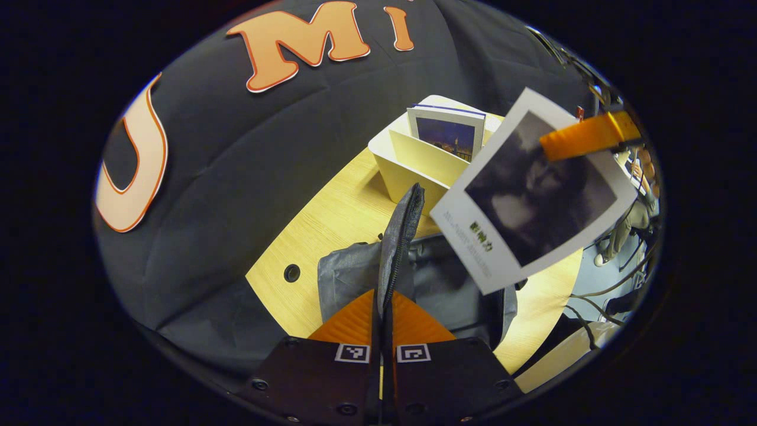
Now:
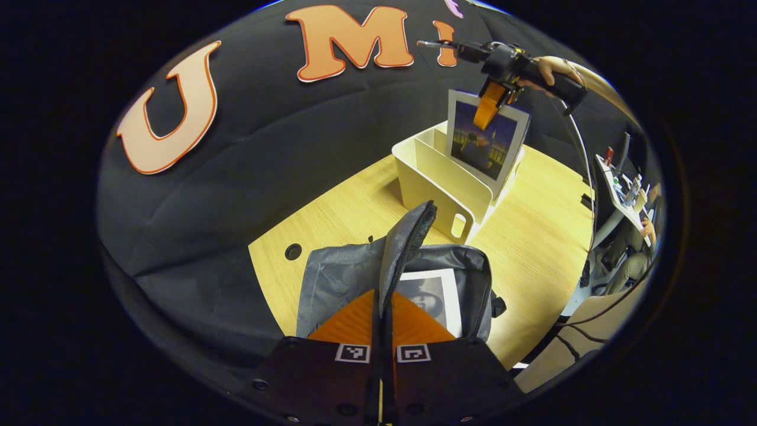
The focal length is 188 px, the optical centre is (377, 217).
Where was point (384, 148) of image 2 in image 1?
[356, 144]
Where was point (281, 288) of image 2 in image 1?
[291, 311]
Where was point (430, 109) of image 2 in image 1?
[396, 96]
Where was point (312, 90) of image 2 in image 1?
[266, 99]
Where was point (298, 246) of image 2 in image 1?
[295, 266]
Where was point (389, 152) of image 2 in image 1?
[364, 148]
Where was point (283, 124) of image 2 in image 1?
[244, 143]
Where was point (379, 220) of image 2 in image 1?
[370, 221]
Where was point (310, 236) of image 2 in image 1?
[304, 253]
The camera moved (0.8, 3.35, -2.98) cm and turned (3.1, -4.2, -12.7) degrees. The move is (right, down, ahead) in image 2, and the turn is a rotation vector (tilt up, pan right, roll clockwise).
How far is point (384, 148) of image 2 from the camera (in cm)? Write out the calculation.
Match in image 1: (356, 144)
Lens distortion: too large to triangulate
Depth by eye ≈ 64.5 cm
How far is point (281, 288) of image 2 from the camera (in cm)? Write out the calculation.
Match in image 1: (291, 311)
Lens distortion: too large to triangulate
Depth by eye ≈ 43.1 cm
